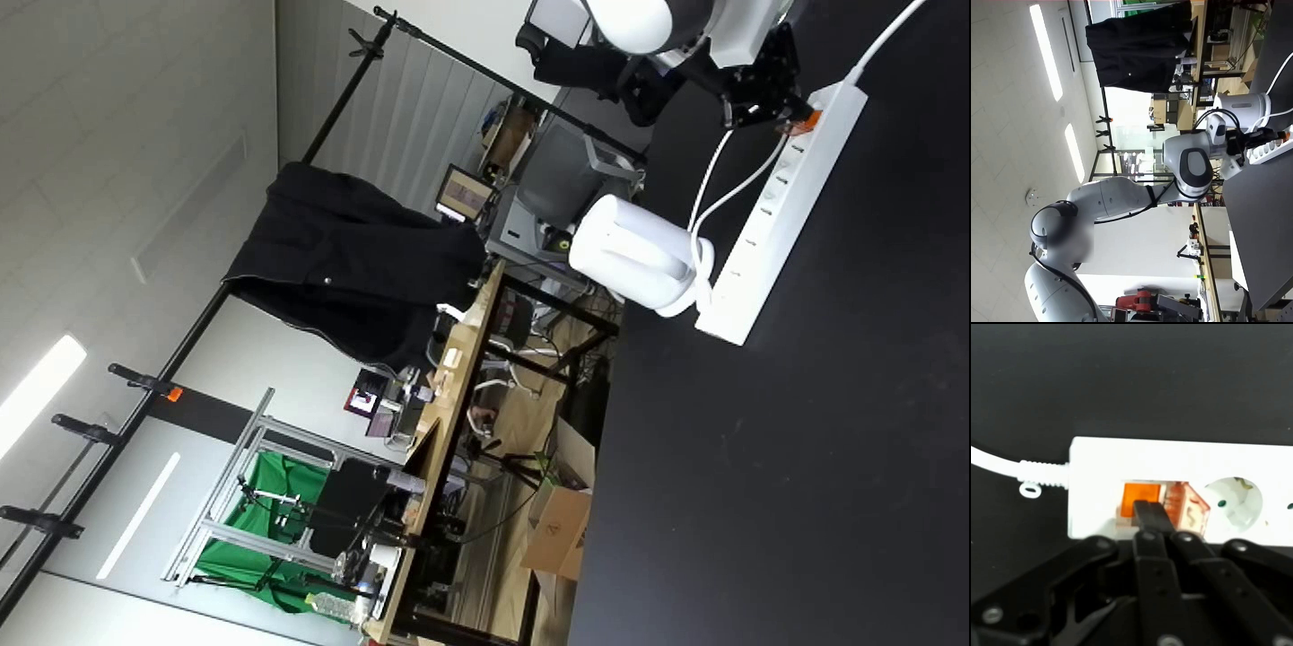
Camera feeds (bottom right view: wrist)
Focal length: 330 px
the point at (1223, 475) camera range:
18.7 cm.
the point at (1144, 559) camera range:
10.6 cm.
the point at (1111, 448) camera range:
17.6 cm.
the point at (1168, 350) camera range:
18.1 cm.
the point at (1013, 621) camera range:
8.1 cm.
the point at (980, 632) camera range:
7.5 cm.
